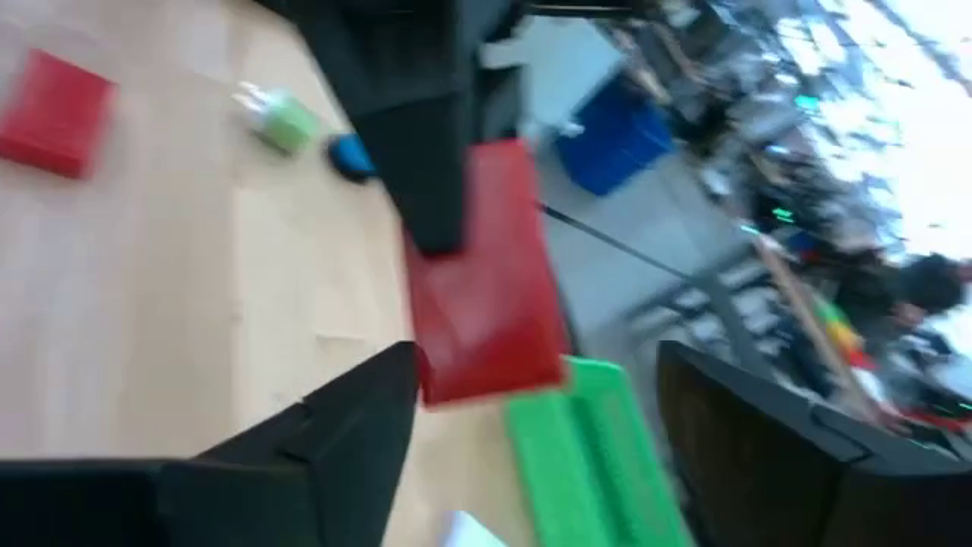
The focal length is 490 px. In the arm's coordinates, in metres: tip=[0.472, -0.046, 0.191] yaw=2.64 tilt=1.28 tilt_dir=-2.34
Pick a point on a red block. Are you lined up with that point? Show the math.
Red block: at (55, 111)
Where the gripper would land if it went straight down: (533, 361)
Gap right in the picture ≈ -0.154 m
Gap up in the picture ≈ 0.155 m
Picture right, in the arm's axes = (cos(yaw), sin(yaw)) = (cos(2.64), sin(2.64)) = (-0.877, 0.481)
Picture up, in the arm's axes = (-sin(yaw), cos(yaw)) = (-0.481, -0.877)
Move = gap right × picture right + gap up × picture up = -0.154 × (-0.877, 0.481) + 0.155 × (-0.481, -0.877) = (0.061, -0.210) m
Goal = tip + move = (0.472, -0.046) + (0.061, -0.210) = (0.533, -0.256) m
Length of the move = √(0.061² + (-0.210)²) = 0.219 m
Lined up (within 0.02 m)? 0.219 ≥ 0.02, so no
